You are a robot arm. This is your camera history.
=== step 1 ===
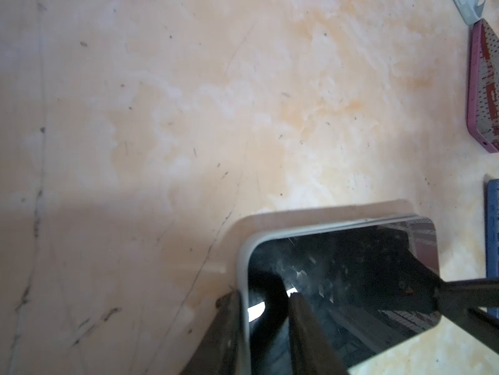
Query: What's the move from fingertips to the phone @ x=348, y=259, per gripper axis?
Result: 4.7 centimeters to the right, then 0.2 centimeters up, then 2.4 centimeters forward
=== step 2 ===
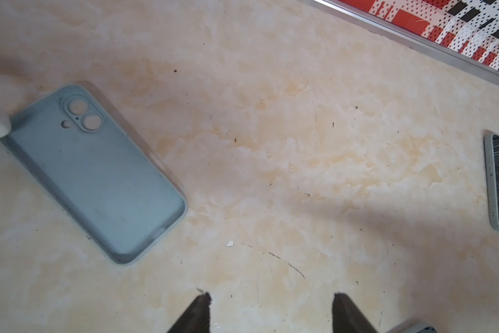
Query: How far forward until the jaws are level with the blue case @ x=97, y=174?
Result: 12.1 centimeters
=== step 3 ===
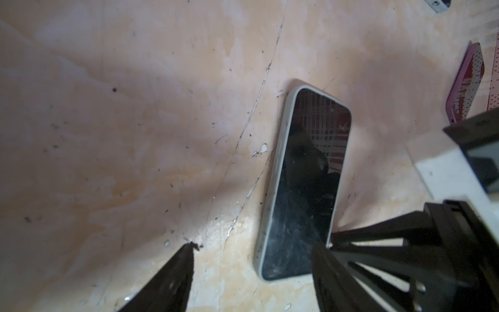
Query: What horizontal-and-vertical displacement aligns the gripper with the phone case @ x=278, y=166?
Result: 2.1 centimeters to the right, then 1.9 centimeters up
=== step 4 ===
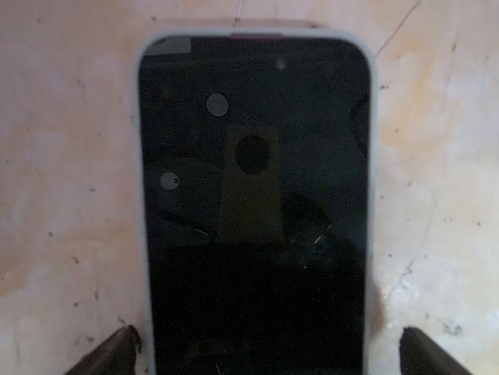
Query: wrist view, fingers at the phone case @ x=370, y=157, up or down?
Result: Up
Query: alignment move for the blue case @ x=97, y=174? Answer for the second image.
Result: 15.2 centimeters to the left, then 0.0 centimeters up
